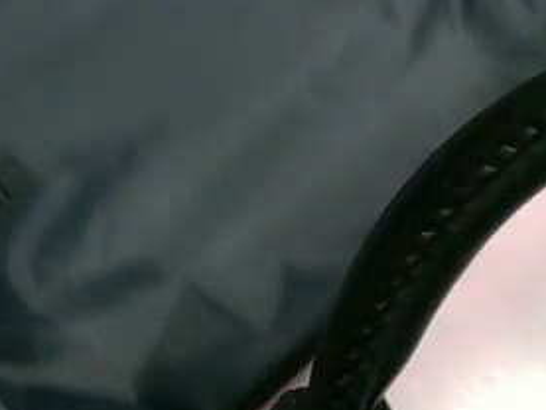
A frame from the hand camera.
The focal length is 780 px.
> Depth reading at pixel (249, 184)?
[A] 79 cm
[B] 41 cm
[B] 41 cm
> Is pixel (472, 12) further back in the scene than pixel (184, 373)?
[A] Yes
[B] No
[A] Yes
> Which is closest to the camera between pixel (450, 172) and pixel (229, 209)?
[A] pixel (229, 209)
[B] pixel (450, 172)
[B] pixel (450, 172)
> How far is pixel (172, 320) from where the picture was taken?
[A] 39 cm
[B] 20 cm
[C] 74 cm
[A] 39 cm
